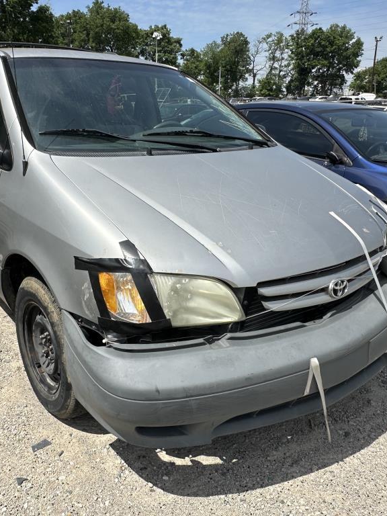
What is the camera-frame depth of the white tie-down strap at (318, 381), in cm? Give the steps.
Edges: (313, 357), (329, 443)
True span parallel to the image plane ≈ 35.6 cm
Span in pixels = √((329 − 313)² + (443 − 357)²) = 87 px
Focal length ≈ 470 px
Depth = focal length × true span ÷ span in pixels = 470 × 35.6 ÷ 87 = 192.3 cm
